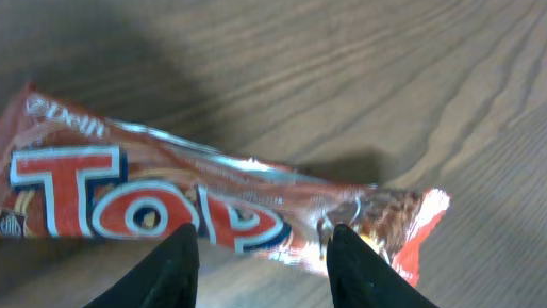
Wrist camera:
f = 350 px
gripper advance needed to reach the red-and-white packet at (86, 175): 16 millimetres
sideways move to the red-and-white packet at (86, 175): Left: 52 millimetres
the red-and-white packet at (86, 175) height off gripper centerline, wrist view: Up: 11 millimetres
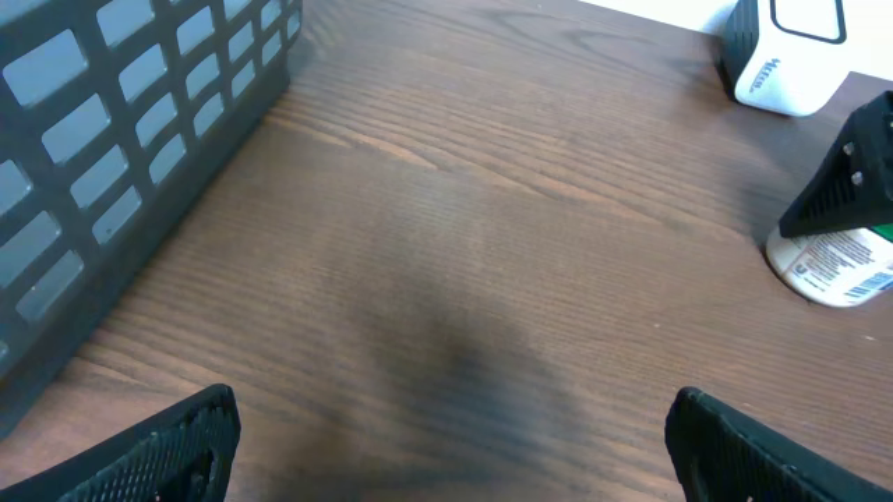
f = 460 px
gripper advance needed to reach the tall grey plastic basket at (144, 81): 109 millimetres
sideways move to the tall grey plastic basket at (144, 81): Left: 115 millimetres
the tall grey plastic basket at (144, 81) height off gripper centerline, wrist view: Up: 55 millimetres
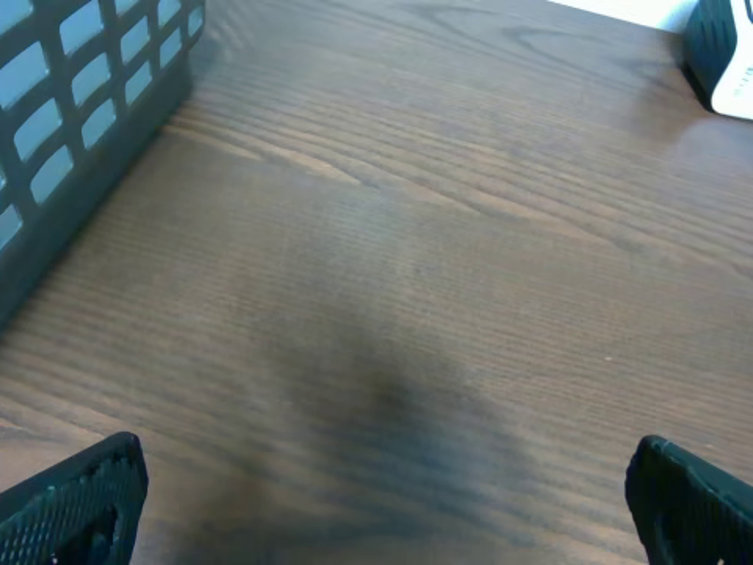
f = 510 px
gripper advance needed to reach the tall grey plastic basket at (32, 87): 112 millimetres
sideways move to the tall grey plastic basket at (32, 87): Left: 119 millimetres
the tall grey plastic basket at (32, 87) height off gripper centerline, wrist view: Up: 57 millimetres
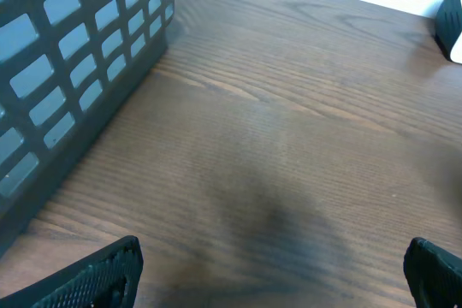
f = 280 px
gripper advance needed to reach the tall grey plastic basket at (79, 47): 113 millimetres
sideways move to the tall grey plastic basket at (79, 47): Left: 119 millimetres
the tall grey plastic basket at (79, 47) height off gripper centerline, wrist view: Up: 57 millimetres
